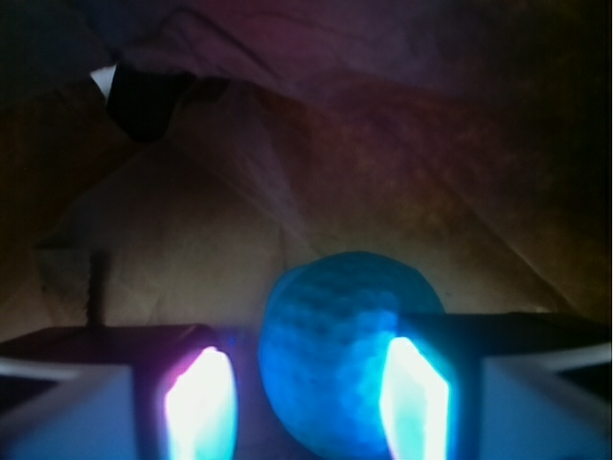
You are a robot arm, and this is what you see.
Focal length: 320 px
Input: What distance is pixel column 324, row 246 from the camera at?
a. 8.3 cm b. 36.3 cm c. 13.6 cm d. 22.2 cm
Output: a
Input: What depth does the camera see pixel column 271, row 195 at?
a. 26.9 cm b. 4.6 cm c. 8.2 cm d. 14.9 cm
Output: c
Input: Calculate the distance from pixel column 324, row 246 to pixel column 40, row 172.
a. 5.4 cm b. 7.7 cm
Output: b
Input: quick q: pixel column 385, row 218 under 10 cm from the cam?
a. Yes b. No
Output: a
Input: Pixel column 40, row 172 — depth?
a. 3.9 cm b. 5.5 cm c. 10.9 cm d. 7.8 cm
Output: d
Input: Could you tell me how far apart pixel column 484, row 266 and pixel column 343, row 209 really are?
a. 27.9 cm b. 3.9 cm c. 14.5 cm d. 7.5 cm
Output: b
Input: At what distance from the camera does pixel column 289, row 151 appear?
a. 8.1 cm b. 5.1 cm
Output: a
